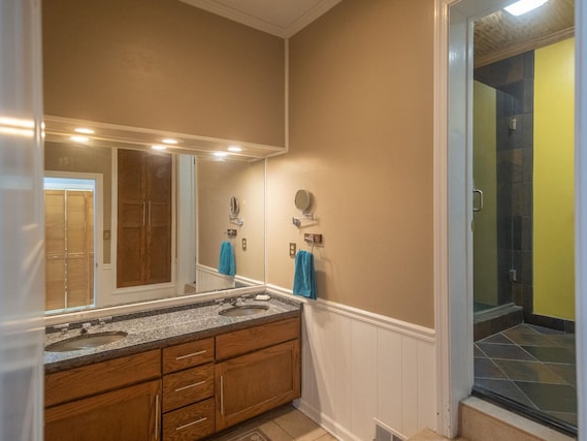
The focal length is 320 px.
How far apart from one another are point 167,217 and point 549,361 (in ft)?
9.88

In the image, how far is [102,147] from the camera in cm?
222

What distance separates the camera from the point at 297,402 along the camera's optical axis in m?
2.50

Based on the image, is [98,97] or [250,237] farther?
[250,237]

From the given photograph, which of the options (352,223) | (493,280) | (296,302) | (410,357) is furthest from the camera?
(493,280)

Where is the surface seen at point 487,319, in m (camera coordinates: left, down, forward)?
(-1.72, 0.88, 2.81)

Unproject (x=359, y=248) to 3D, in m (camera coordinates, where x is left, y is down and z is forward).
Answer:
(-0.42, 0.18, 2.03)

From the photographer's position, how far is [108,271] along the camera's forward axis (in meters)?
2.22

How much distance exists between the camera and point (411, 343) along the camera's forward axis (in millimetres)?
1722

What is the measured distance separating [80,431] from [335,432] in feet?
4.96

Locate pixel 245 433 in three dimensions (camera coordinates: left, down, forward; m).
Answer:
(0.33, 1.47, 2.23)

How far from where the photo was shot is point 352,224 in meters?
2.07

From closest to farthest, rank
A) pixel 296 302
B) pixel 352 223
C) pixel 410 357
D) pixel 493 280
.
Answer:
pixel 410 357 < pixel 352 223 < pixel 296 302 < pixel 493 280

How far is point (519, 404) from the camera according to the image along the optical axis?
5.26 ft

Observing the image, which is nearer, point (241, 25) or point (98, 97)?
point (98, 97)

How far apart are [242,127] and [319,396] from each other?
6.67ft

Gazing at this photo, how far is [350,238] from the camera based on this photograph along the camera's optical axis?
209 cm

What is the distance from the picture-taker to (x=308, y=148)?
2408 millimetres

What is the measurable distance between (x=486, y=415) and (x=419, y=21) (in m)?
2.00

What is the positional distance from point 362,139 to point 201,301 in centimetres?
170

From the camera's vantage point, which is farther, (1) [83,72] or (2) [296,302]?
(2) [296,302]

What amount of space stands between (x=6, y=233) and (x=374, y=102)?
1.96 meters

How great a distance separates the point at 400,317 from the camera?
70.3 inches
